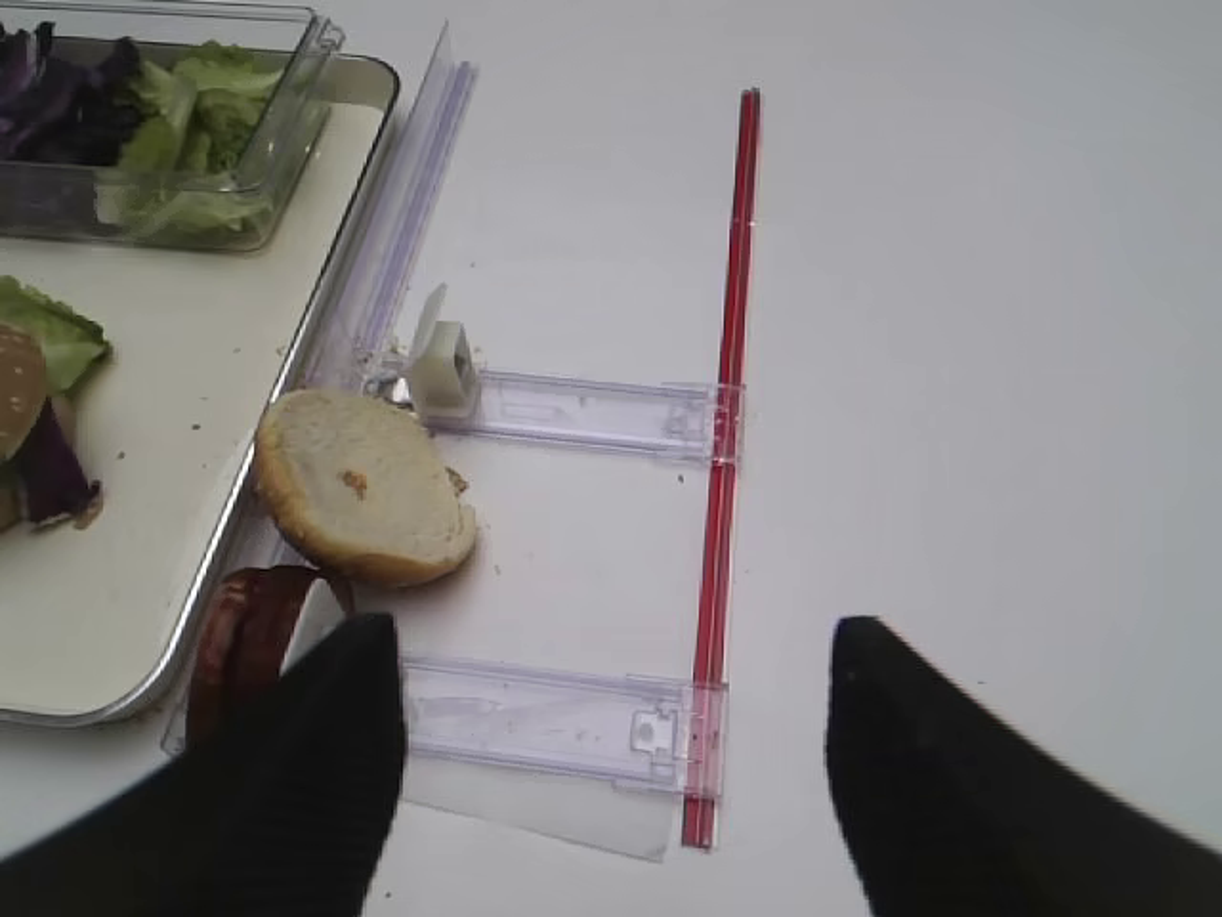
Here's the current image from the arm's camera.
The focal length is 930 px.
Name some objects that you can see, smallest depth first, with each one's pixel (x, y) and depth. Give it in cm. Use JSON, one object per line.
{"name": "brown round object", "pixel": [251, 619], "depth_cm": 29.1}
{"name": "bread bun half", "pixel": [354, 482], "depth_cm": 34.8}
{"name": "white metal tray", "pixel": [94, 618], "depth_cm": 35.0}
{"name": "brown round object", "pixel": [23, 384], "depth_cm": 35.2}
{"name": "purple lettuce", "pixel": [56, 488], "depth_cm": 36.7}
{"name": "green lettuce", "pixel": [71, 342], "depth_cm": 40.0}
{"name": "clear plastic container", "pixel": [241, 207], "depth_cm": 43.4}
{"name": "purple lettuce", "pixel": [52, 109], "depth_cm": 47.0}
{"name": "green lettuce", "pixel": [205, 111], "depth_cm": 47.7}

